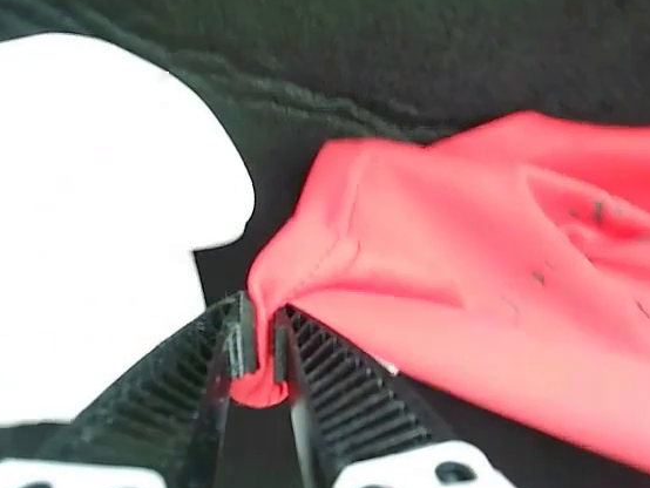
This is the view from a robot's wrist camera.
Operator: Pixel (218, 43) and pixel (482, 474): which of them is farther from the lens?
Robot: Probably pixel (218, 43).
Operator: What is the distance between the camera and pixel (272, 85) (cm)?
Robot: About 21.5 cm from the camera.
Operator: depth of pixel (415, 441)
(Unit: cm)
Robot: It's about 8.7 cm away.
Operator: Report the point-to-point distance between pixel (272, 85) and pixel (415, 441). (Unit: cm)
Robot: Estimated: 16.4 cm.
